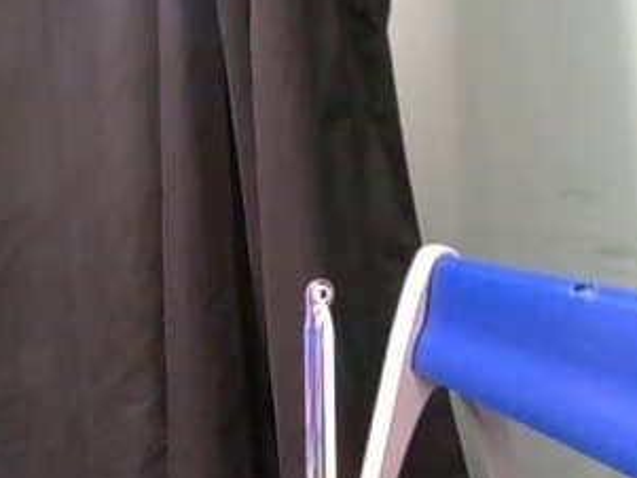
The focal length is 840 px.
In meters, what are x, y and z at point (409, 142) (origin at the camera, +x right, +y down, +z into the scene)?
(0.144, -0.152, 1.360)

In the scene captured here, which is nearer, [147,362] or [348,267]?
[348,267]

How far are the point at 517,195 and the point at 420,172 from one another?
0.866 ft

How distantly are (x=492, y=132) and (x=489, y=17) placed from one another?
14.6 centimetres

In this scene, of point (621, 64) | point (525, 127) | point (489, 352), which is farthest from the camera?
point (525, 127)

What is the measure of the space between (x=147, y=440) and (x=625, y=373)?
33.89 inches

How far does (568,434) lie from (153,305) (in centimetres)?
79.4

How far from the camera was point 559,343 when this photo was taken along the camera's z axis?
1.215 ft

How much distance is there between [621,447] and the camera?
12.84 inches

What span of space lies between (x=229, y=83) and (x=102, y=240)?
1.004 ft

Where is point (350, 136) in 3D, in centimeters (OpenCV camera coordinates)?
(3.5, -11.7, 98.1)

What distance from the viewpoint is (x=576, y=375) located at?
0.357 metres

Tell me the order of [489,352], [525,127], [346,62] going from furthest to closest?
[525,127], [346,62], [489,352]

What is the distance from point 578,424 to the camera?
35.1cm

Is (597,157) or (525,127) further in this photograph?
(525,127)

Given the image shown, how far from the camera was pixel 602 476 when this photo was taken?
3.255 ft

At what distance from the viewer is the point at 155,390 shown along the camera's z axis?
108.3 centimetres

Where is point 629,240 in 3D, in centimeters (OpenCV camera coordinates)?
(33.0, 0.3, 90.6)

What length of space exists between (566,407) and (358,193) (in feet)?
2.115

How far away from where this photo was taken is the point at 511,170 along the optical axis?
1.102m

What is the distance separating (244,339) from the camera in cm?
100.8

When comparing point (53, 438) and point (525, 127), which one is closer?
point (525, 127)

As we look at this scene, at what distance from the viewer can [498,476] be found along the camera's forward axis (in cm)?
54.3
